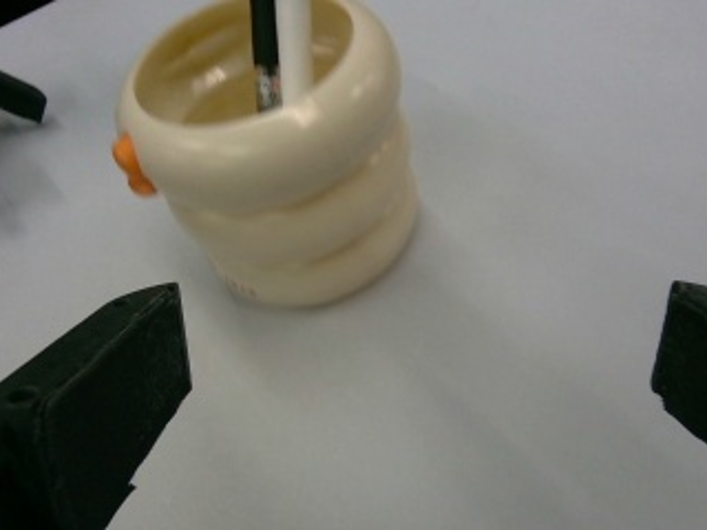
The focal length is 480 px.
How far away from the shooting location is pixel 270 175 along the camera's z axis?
14.5cm

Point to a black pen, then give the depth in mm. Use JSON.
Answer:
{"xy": [266, 43], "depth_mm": 183}

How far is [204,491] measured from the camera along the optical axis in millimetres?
184

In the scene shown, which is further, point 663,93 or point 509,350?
point 663,93

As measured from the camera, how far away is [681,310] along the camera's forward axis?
0.257ft

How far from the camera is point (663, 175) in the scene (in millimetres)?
221

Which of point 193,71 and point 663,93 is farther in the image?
point 663,93

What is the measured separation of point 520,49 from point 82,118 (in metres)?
0.298

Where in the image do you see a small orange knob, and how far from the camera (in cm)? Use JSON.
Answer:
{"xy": [133, 164], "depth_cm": 15.7}

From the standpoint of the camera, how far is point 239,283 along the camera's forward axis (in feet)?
0.674

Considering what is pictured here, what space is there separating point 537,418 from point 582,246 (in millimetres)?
81

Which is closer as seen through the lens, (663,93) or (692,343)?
(692,343)

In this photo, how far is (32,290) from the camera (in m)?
0.259

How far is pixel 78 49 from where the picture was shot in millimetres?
400

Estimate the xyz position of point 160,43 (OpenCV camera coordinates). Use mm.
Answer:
(-72, -83, 183)

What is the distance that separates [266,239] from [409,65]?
19.1cm

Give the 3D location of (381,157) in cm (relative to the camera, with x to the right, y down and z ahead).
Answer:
(1.0, -3.8, 16.9)

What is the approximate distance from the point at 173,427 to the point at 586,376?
16.6 cm

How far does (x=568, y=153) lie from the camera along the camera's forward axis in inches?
9.44
